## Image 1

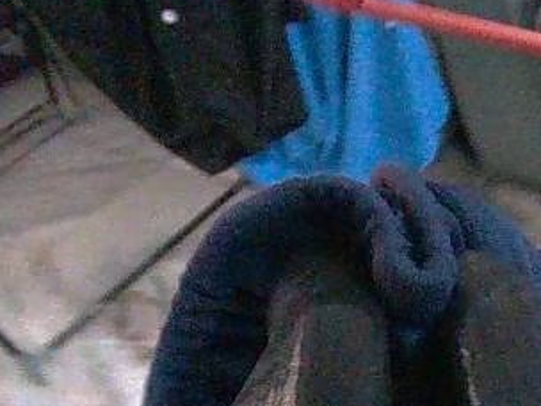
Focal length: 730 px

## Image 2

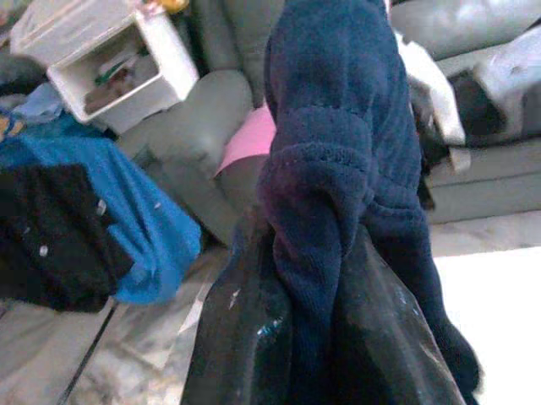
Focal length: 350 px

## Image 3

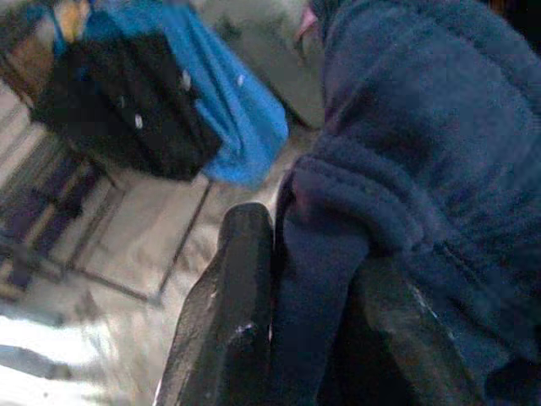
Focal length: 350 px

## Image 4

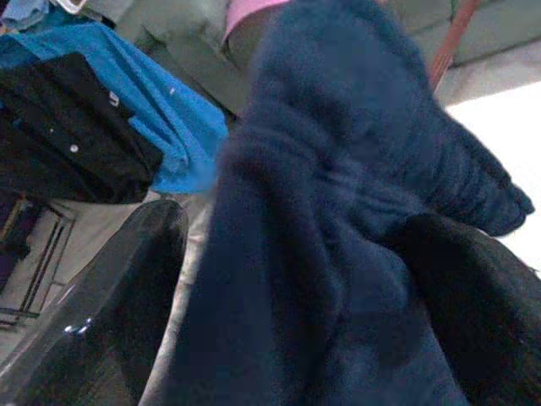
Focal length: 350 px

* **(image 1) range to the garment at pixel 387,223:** 8.4 centimetres
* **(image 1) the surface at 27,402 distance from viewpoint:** 120.3 centimetres
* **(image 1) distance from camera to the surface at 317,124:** 102.0 centimetres
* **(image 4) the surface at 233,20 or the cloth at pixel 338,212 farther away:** The surface at 233,20
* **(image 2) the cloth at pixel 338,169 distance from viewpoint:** 6.1 centimetres
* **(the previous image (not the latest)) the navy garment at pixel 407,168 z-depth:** 7.2 centimetres
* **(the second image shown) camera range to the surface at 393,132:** 9.5 centimetres
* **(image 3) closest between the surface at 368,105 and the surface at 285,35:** The surface at 368,105
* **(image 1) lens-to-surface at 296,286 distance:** 8.3 centimetres
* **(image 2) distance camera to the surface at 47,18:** 103.1 centimetres
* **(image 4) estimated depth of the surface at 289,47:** 7.6 centimetres
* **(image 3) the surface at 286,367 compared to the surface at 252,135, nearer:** The surface at 286,367
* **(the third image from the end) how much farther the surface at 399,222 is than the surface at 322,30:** 2.6 centimetres
